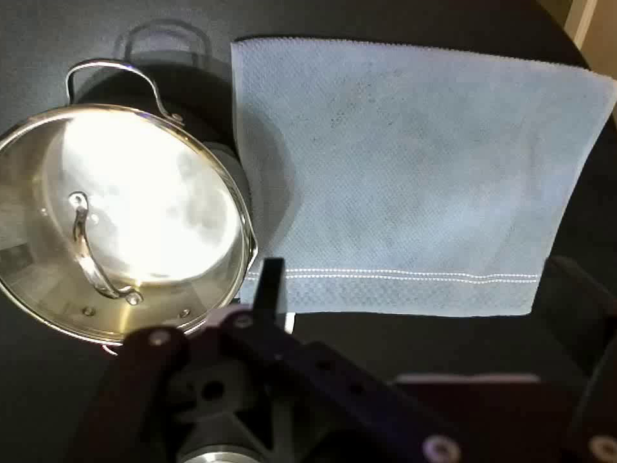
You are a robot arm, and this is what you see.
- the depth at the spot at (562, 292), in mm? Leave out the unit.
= 144
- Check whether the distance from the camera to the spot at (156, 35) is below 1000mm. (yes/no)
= yes
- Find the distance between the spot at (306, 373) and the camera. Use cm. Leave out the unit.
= 9.0
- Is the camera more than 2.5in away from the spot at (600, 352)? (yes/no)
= yes
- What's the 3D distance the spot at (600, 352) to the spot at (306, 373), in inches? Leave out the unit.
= 3.4
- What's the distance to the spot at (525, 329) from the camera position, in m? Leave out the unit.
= 0.665
